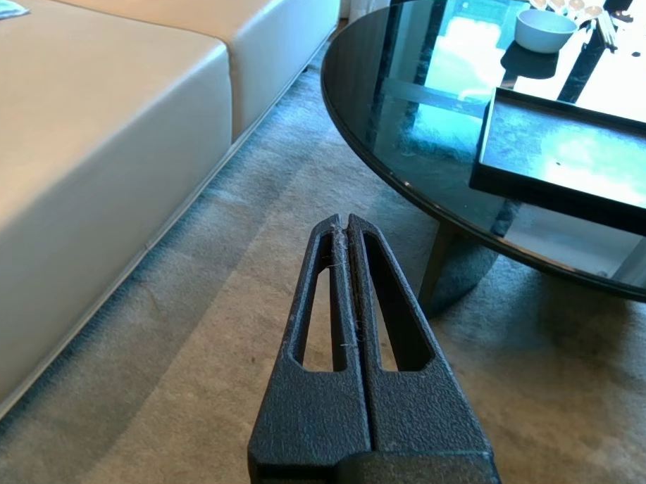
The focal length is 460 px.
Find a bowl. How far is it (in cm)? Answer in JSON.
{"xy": [544, 29], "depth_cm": 96.6}
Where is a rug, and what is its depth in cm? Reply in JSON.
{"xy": [606, 379], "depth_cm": 91.6}
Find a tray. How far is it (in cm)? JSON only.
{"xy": [632, 175], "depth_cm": 64.2}
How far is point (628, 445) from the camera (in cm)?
82.9
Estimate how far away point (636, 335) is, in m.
0.997
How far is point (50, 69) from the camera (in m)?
0.783
